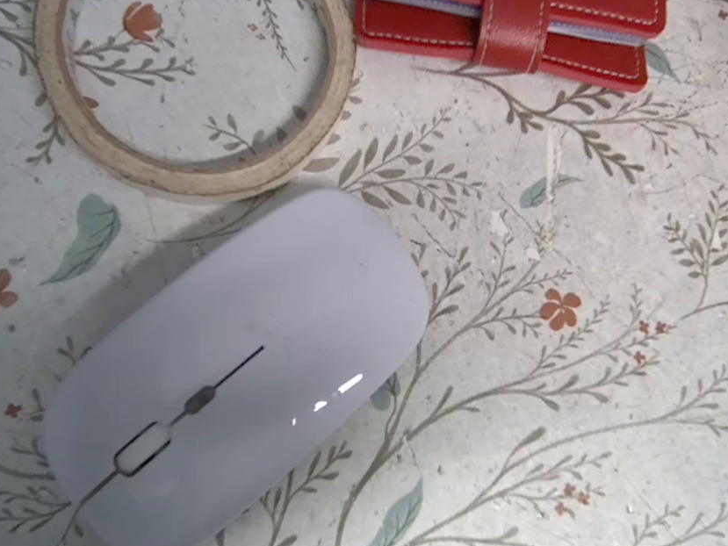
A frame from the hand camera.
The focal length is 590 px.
Q: For my lab report, what is the width of the white mouse at (240, 367)?
a: 10.6 centimeters b: 5.6 centimeters
A: b: 5.6 centimeters
